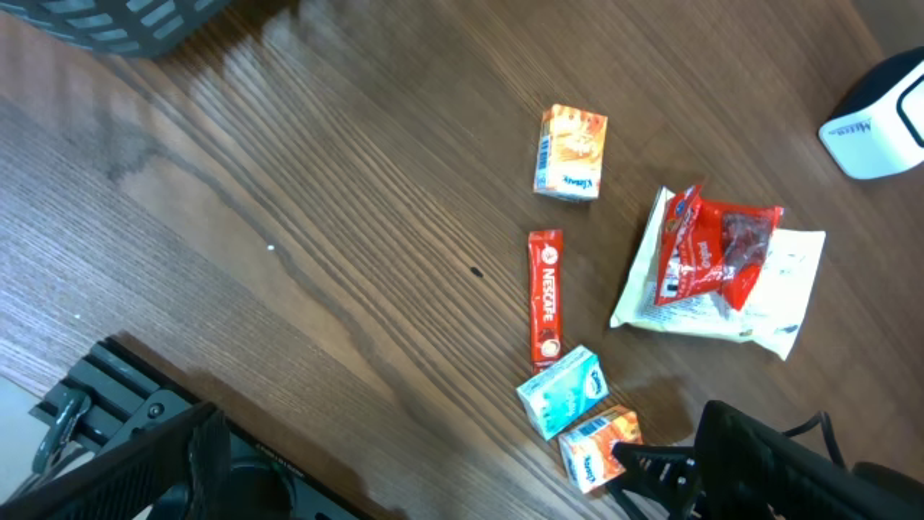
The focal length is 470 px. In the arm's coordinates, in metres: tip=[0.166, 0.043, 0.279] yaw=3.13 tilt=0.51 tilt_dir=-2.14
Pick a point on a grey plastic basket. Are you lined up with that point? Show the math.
Grey plastic basket: pixel (130, 28)
Spot straight below the gripper: (357, 292)
Offset right in the picture ≈ -0.134 m
Offset up in the picture ≈ 0.161 m
Picture right, in the arm's axes = (cos(yaw), sin(yaw)) = (cos(3.13), sin(3.13)) = (-1.000, 0.012)
Picture up, in the arm's axes = (-sin(yaw), cos(yaw)) = (-0.012, -1.000)
Move = offset right · picture right + offset up · picture up = -0.134 · (-1.000, 0.012) + 0.161 · (-0.012, -1.000) = (0.132, -0.163) m
New position = tip + move = (0.166, 0.043) + (0.132, -0.163) = (0.298, -0.120) m
Distance to move = √(0.132² + (-0.163)²) = 0.210 m
Lined up (within 0.02 m)? 0.210 ≥ 0.02, so no
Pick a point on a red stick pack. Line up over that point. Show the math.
Red stick pack: pixel (546, 240)
Spot straight below the gripper: (357, 292)
Offset right in the picture ≈ 0.162 m
Offset up in the picture ≈ 0.044 m
Picture right, in the arm's axes = (cos(yaw), sin(yaw)) = (cos(3.13), sin(3.13)) = (-1.000, 0.012)
Picture up, in the arm's axes = (-sin(yaw), cos(yaw)) = (-0.012, -1.000)
Move = offset right · picture right + offset up · picture up = 0.162 · (-1.000, 0.012) + 0.044 · (-0.012, -1.000) = (-0.163, -0.042) m
New position = tip + move = (0.166, 0.043) + (-0.163, -0.042) = (0.003, 0.001) m
Distance to move = √((-0.163)² + (-0.042)²) = 0.168 m
Lined up before the move (within 0.02 m)? 0.168 ≥ 0.02, so no
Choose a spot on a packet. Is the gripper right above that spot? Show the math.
Packet: pixel (592, 464)
Spot straight below the gripper: (357, 292)
Offset right in the picture ≈ 0.203 m
Offset up in the picture ≈ -0.155 m
Picture right, in the arm's axes = (cos(yaw), sin(yaw)) = (cos(3.13), sin(3.13)) = (-1.000, 0.012)
Picture up, in the arm's axes = (-sin(yaw), cos(yaw)) = (-0.012, -1.000)
Move = offset right · picture right + offset up · picture up = 0.203 · (-1.000, 0.012) + (-0.155) · (-0.012, -1.000) = (-0.201, 0.157) m
New position = tip + move = (0.166, 0.043) + (-0.201, 0.157) = (-0.035, 0.200) m
Distance to move = √((-0.201)² + 0.157²) = 0.255 m
Lined up (within 0.02 m)? 0.255 ≥ 0.02, so no
